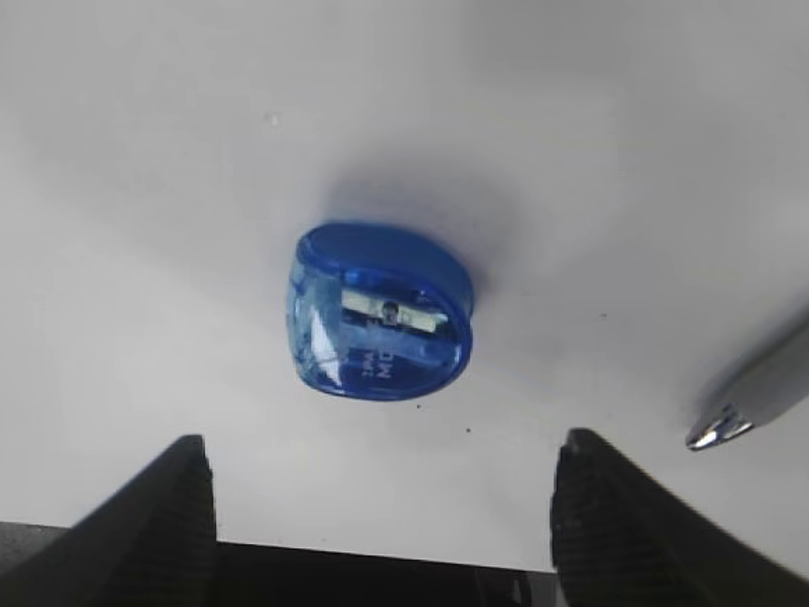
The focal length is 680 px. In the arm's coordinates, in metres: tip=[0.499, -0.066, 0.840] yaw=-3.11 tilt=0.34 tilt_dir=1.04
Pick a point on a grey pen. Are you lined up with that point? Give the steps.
Grey pen: at (779, 380)
Where the gripper would land: (402, 339)
Offset right in the image ~ 0.080 m
Offset up in the image ~ -0.009 m
Image right, in the arm's axes = (cos(yaw), sin(yaw)) = (cos(-3.11), sin(-3.11)) = (-1.000, -0.032)
Image up, in the arm's axes = (-sin(yaw), cos(yaw)) = (0.032, -1.000)
Move = offset right * image right + offset up * image up = 0.080 * (-1.000, -0.032) + (-0.009) * (0.032, -1.000) = (-0.080, 0.006) m
Goal = tip + move = (0.499, -0.066) + (-0.080, 0.006) = (0.419, -0.060) m
Distance to move = sqrt((-0.080)**2 + 0.006**2) = 0.080 m
Lined up (within 0.02 m)? 0.080 >= 0.02, so no
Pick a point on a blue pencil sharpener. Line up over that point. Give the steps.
Blue pencil sharpener: at (378, 296)
Where the gripper would land: (402, 339)
Offset right in the image ~ -0.006 m
Offset up in the image ~ 0.010 m
Image right, in the arm's axes = (cos(yaw), sin(yaw)) = (cos(-3.11), sin(-3.11)) = (-1.000, -0.032)
Image up, in the arm's axes = (-sin(yaw), cos(yaw)) = (0.032, -1.000)
Move = offset right * image right + offset up * image up = -0.006 * (-1.000, -0.032) + 0.010 * (0.032, -1.000) = (0.006, -0.010) m
Goal = tip + move = (0.499, -0.066) + (0.006, -0.010) = (0.505, -0.076) m
Distance to move = sqrt(0.006**2 + (-0.010)**2) = 0.012 m
Lined up already (within 0.02 m)? 0.012 < 0.02, so yes
